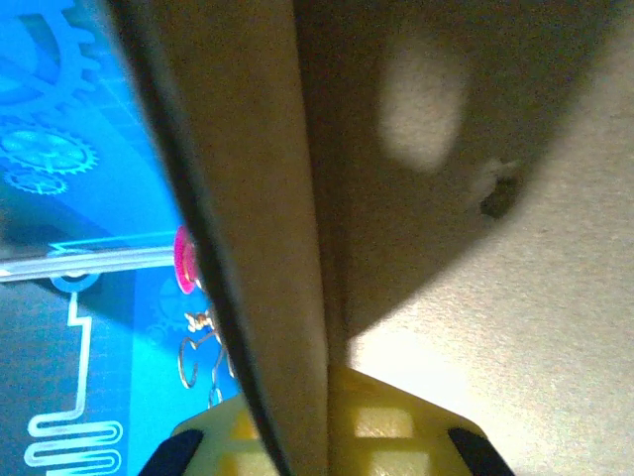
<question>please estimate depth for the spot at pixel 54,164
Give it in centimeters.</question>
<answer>54.5 centimeters</answer>
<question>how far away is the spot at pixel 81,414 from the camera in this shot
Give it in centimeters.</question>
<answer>79.7 centimeters</answer>
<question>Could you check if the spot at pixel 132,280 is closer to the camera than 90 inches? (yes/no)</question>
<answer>yes</answer>
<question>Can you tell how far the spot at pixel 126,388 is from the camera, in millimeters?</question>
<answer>813 millimeters</answer>
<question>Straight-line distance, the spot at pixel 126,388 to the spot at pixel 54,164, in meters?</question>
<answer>0.499 meters</answer>
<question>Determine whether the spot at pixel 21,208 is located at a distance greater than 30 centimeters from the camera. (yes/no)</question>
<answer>yes</answer>
